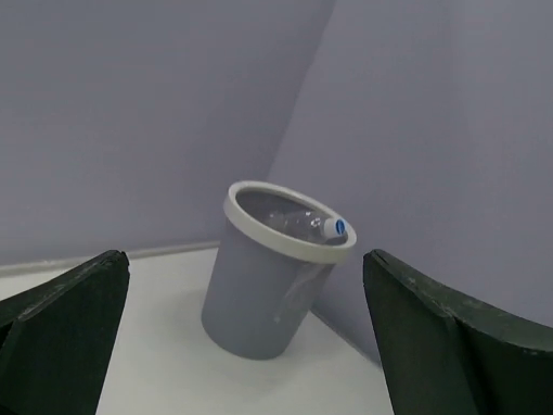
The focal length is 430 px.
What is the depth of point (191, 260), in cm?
104.8
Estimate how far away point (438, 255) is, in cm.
88.1
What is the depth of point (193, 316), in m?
0.859
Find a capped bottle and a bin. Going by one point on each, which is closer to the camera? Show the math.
Capped bottle: pixel (330, 227), depth ≈ 85.8 cm
Bin: pixel (266, 307), depth ≈ 74.7 cm
Comparison: 74.7 < 85.8
Closer: bin
